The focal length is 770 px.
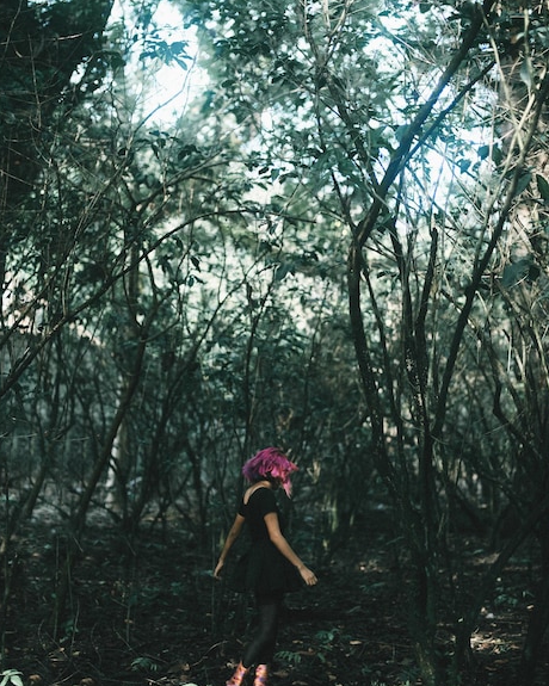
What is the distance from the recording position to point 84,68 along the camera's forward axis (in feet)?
19.4

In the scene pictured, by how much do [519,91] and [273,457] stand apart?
291 cm

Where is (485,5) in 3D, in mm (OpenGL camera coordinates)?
(880, 1411, -3226)

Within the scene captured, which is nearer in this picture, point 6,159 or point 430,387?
point 430,387

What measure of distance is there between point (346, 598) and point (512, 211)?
4.52 meters

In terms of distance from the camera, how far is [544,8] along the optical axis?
374 cm

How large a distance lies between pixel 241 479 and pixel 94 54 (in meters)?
3.40

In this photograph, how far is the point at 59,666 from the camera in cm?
493

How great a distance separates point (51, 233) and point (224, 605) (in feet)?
11.2

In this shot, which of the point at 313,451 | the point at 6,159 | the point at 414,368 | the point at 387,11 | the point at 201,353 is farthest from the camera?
the point at 313,451

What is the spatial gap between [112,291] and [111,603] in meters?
2.78

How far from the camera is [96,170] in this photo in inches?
221

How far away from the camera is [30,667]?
485cm

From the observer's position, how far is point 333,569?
8.82 m

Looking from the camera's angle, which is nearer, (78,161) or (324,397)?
(78,161)

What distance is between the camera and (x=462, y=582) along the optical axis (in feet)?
14.2

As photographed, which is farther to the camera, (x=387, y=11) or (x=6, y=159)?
(x=6, y=159)

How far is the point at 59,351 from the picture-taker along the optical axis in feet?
19.9

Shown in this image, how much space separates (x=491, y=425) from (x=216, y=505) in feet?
14.9

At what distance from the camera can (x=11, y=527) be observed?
16.6 feet

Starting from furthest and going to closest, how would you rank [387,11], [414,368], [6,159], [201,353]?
[201,353] → [6,159] → [387,11] → [414,368]

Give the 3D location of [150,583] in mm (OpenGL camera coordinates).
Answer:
(-1210, -2362, -7495)

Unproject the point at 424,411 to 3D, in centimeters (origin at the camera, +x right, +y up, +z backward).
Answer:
(69, -31, -355)
